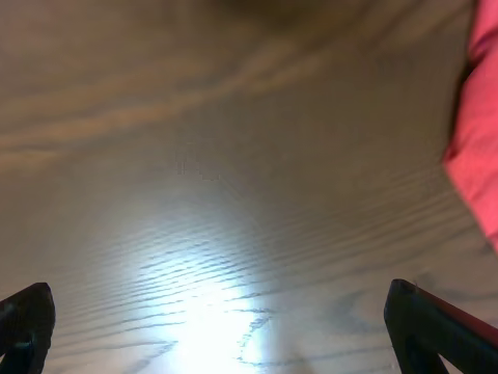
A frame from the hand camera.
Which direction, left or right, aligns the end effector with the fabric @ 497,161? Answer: right
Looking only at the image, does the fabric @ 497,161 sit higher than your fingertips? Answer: yes
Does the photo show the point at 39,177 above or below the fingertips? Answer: above
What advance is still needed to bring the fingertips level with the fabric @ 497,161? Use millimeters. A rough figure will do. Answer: 170
